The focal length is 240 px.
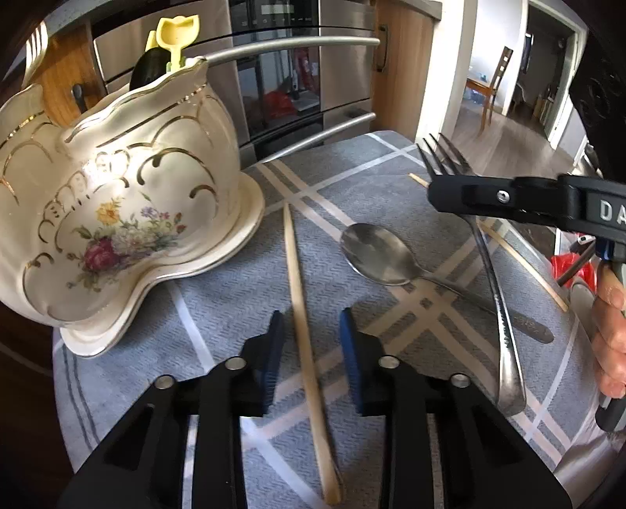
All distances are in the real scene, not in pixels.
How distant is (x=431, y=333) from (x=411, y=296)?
0.026 meters

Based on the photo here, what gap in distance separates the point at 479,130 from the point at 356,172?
2.146m

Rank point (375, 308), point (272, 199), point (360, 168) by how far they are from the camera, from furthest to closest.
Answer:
point (360, 168), point (272, 199), point (375, 308)

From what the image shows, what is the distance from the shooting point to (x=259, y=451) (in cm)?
8.8

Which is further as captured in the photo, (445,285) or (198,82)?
(445,285)

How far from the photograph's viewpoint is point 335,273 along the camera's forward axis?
0.146 meters

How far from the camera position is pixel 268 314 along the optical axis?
5.19 inches

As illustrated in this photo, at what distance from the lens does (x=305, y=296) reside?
13.8cm

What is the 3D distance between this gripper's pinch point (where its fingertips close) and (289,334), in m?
0.015

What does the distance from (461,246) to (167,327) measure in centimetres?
20.9

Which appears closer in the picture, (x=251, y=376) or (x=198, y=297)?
(x=251, y=376)

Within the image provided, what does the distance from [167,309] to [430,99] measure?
1.095 meters

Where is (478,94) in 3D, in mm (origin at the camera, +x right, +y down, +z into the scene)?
(2091, -2082, 1961)

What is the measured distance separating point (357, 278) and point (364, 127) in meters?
0.610

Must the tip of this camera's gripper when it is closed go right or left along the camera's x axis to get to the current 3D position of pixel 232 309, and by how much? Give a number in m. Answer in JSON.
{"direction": "left", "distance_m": 0.047}

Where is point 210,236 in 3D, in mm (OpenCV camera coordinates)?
(-55, -12, 120)

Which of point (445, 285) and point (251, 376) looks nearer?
point (251, 376)

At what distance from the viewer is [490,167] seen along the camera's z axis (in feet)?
3.705

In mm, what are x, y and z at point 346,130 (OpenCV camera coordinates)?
(78, -300, 505)

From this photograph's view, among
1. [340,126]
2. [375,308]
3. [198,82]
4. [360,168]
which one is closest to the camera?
[198,82]

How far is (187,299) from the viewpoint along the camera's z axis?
0.136 metres

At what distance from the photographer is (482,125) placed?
1487 millimetres

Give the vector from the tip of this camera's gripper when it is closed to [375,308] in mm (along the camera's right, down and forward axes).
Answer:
(36, -6, 2)

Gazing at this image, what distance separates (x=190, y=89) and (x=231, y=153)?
41 mm

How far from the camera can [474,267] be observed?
0.144 m

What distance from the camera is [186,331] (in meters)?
0.125

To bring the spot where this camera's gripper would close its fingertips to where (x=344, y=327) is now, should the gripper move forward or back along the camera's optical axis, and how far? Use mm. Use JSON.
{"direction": "back", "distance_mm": 22}
